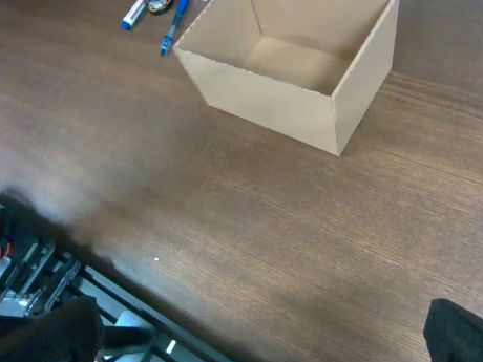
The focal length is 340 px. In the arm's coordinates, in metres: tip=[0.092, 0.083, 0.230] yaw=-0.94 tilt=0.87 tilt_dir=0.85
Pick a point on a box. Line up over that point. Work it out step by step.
Box: pixel (285, 59)
Going straight down, the gripper lands at: (331, 329)
Error right in the picture ≈ -0.039 m
Error up in the picture ≈ 0.333 m
Picture right, in the arm's axes = (cos(yaw), sin(yaw)) = (cos(-0.94), sin(-0.94)) = (0.590, -0.808)
Picture up, in the arm's axes = (-sin(yaw), cos(yaw)) = (0.808, 0.590)
Move = error right × picture right + error up × picture up = -0.039 × (0.590, -0.808) + 0.333 × (0.808, 0.590) = (0.246, 0.228) m
New position = tip + move = (0.092, 0.083) + (0.246, 0.228) = (0.338, 0.311) m
Distance to move = √(0.246² + 0.228²) = 0.335 m
Already lined up (within 0.02 m)? 0.335 ≥ 0.02, so no
